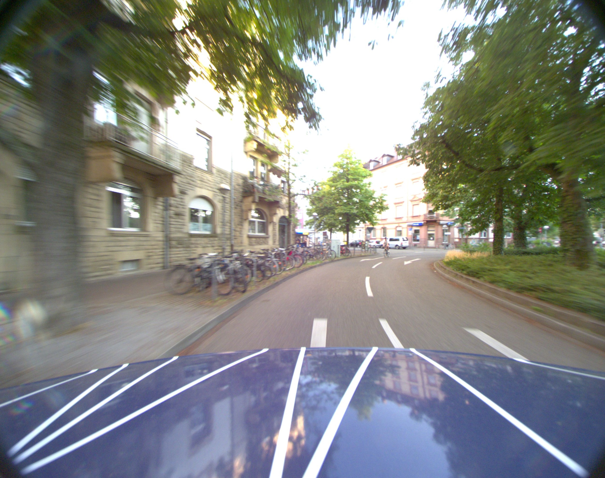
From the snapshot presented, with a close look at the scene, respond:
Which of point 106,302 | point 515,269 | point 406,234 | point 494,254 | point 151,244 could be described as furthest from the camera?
point 406,234

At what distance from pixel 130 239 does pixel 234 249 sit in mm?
6173

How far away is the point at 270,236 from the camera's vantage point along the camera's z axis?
16.9 meters

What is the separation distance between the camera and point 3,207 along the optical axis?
5017 millimetres

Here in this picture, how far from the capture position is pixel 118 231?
8412 mm

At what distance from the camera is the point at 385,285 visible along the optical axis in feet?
24.9

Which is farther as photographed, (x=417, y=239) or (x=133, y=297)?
(x=417, y=239)

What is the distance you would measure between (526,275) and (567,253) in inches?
64.2

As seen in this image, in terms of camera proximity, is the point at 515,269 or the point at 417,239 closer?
the point at 515,269

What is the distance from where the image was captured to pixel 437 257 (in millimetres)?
19143

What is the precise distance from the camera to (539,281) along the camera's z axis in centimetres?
567

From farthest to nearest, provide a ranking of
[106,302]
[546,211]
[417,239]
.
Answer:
[417,239], [546,211], [106,302]

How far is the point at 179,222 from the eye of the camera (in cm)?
1006

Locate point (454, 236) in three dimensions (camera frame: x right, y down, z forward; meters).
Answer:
(24.26, -0.85, 34.17)

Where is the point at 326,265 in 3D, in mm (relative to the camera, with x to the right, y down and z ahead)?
(1459, 1522, 13643)

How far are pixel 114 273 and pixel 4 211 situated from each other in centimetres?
308

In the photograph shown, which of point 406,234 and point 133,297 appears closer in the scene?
point 133,297

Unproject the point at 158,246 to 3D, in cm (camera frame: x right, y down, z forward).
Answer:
(-630, 20, 922)

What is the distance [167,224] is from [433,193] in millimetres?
14927

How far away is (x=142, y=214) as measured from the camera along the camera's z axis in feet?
28.4

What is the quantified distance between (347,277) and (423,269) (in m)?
5.34

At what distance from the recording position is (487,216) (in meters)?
14.3

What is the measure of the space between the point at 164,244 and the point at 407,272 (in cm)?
1163
